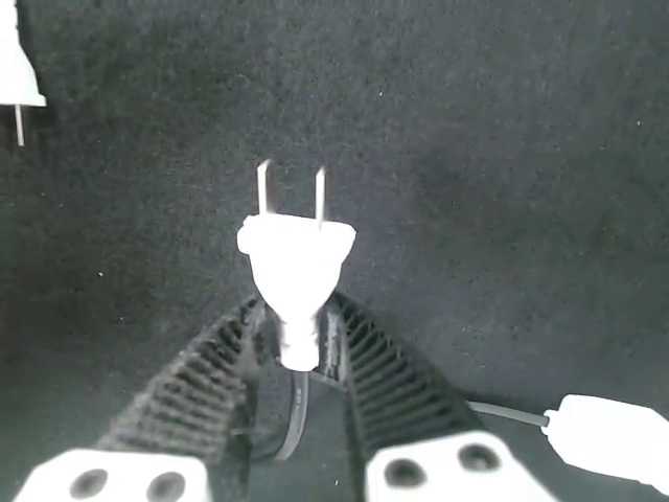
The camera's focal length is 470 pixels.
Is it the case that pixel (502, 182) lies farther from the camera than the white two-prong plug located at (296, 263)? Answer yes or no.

Yes.

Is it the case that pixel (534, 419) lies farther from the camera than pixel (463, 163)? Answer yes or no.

Yes.

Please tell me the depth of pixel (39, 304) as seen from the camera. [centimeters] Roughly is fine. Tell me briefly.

Close to 20 centimetres.

